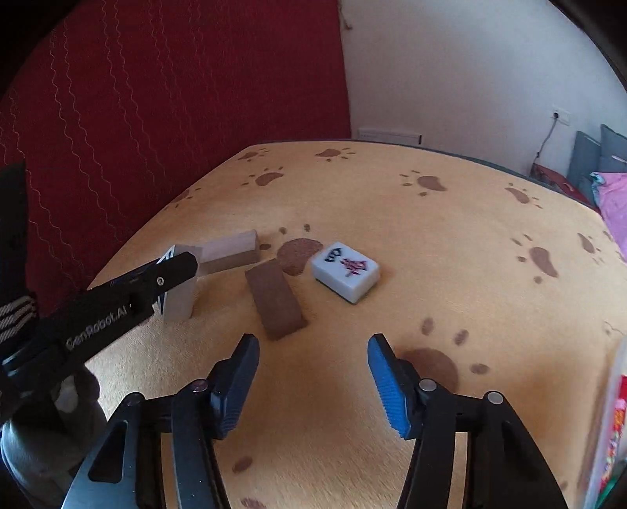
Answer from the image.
Side to side, the width of the dark brown block seen at column 279, row 311 is about 0.025 m.
